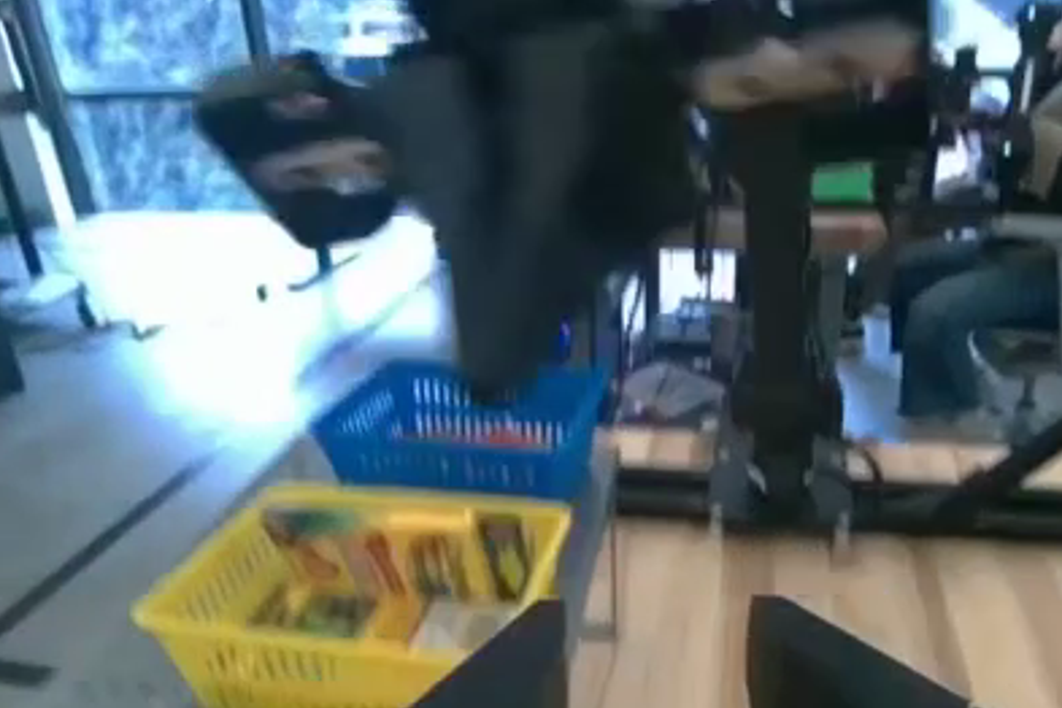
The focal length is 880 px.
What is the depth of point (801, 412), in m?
0.719
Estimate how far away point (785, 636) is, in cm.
9.3
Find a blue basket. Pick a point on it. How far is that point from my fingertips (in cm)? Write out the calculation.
Where the fingertips would meet: at (667, 637), depth ≈ 11.0 cm
Blue basket: at (403, 431), depth ≈ 54.7 cm
Forward = object depth − fingertip depth = 54.7 − 11.0 = 43.7 cm
Right of the fingertips ≈ -12.4 cm
Down from the fingertips ≈ -5.2 cm
Distance = √(forward² + right² + down²) = √(43.7² + (-12.4)² + (-5.2)²) = 45.7 cm
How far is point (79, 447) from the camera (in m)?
2.956
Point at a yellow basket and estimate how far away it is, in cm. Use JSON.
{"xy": [266, 674], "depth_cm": 36.5}
